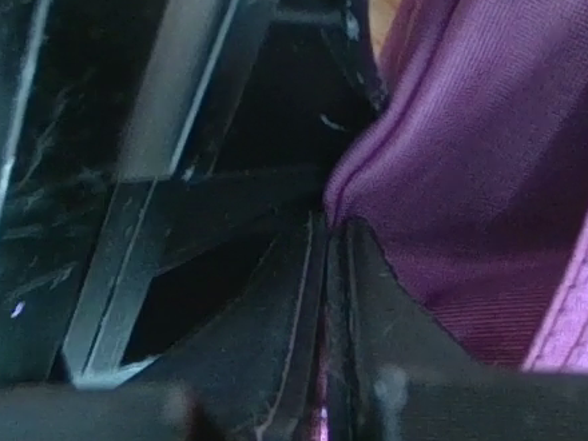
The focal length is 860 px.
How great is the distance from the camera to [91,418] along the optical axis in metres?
0.035

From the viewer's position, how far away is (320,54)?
0.381ft

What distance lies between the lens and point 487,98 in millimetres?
138

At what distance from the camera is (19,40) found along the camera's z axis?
7.7 cm

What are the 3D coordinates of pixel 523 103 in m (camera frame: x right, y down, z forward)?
(0.038, -0.019, 0.139)

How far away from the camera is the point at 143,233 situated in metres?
0.107

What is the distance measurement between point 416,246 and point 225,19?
0.072 metres

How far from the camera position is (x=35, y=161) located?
86 mm

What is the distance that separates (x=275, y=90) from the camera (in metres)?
0.118

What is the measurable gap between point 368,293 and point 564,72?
0.056 meters

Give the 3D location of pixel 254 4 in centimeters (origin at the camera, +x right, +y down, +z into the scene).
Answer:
(-0.4, -2.2, 8.7)

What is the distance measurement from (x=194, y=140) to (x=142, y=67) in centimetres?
1.6

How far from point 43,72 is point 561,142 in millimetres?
90

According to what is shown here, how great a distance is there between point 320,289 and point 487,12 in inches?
2.22

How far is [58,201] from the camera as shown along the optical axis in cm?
9.3

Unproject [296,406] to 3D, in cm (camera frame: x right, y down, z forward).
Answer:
(0.0, 1.6, 7.6)

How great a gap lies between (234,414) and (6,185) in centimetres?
5.4

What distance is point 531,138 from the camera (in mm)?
140
